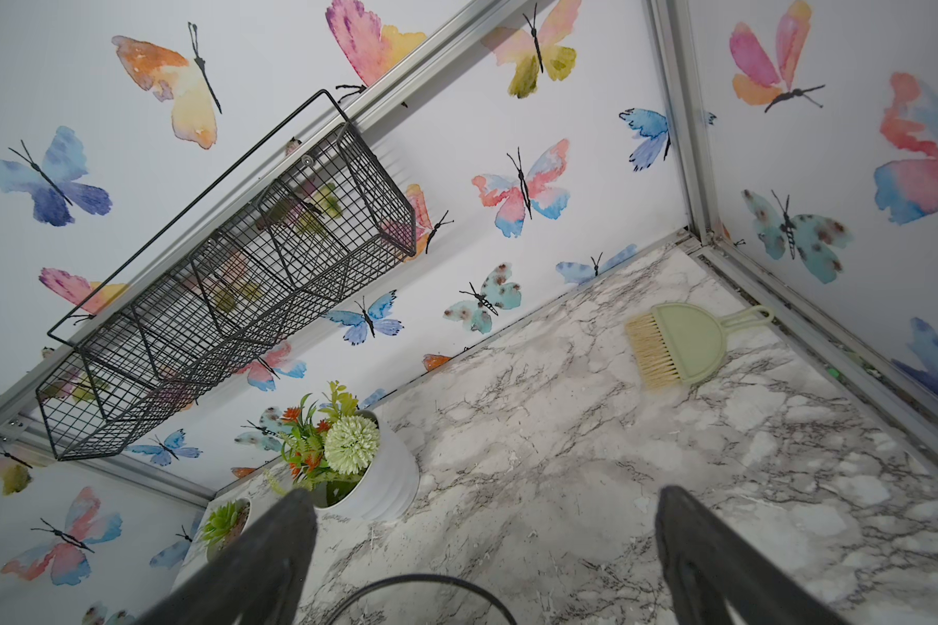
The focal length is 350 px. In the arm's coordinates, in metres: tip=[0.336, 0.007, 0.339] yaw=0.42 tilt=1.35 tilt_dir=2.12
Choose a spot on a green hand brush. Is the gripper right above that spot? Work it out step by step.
Green hand brush: pixel (678, 347)
Where the gripper would land: below the picture
Error right in the picture ~ 0.107 m
Error up in the picture ~ 0.266 m
Picture right, in the arm's axes = (cos(yaw), sin(yaw)) = (cos(0.42), sin(0.42)) = (0.913, 0.408)
Picture up, in the arm's axes = (-sin(yaw), cos(yaw)) = (-0.408, 0.913)
Move = error right * picture right + error up * picture up = 0.107 * (0.913, 0.408) + 0.266 * (-0.408, 0.913) = (-0.011, 0.287) m
Target = tip + move = (0.336, 0.007) + (-0.011, 0.287) = (0.325, 0.294) m
Length of the move = sqrt((-0.011)**2 + 0.287**2) = 0.287 m
Lined up (within 0.02 m)? 0.287 >= 0.02, so no
